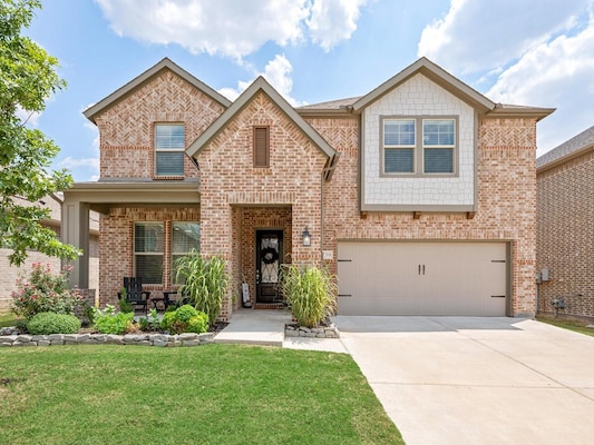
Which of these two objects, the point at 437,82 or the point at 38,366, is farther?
the point at 437,82

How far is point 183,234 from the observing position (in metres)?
10.3

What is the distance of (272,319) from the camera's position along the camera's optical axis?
27.1ft

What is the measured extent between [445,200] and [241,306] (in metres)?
6.39

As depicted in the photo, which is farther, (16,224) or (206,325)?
(206,325)

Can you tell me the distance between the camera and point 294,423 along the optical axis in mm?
3582

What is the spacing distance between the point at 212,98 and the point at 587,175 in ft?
39.7

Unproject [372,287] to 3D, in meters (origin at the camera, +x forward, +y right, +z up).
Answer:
(10.00, 2.11, -1.82)

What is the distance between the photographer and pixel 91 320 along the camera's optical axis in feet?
24.8

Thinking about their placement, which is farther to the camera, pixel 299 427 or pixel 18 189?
pixel 18 189

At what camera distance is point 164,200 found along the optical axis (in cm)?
882

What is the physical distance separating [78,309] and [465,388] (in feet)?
25.3

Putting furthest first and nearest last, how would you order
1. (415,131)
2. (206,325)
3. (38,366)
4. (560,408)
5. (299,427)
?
(415,131) → (206,325) → (38,366) → (560,408) → (299,427)

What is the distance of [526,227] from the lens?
33.0 feet

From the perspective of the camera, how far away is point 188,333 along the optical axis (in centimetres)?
645

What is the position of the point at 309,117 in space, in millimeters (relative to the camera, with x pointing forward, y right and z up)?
(10044, 337, 2965)

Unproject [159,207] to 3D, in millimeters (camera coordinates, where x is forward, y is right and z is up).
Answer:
(10067, -3927, 432)

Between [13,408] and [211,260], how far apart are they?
4.11 metres

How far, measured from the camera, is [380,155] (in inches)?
386

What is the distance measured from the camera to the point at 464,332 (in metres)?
8.04

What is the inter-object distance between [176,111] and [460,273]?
31.2 feet

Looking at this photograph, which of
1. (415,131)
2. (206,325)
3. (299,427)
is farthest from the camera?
(415,131)

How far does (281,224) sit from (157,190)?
3.60 meters
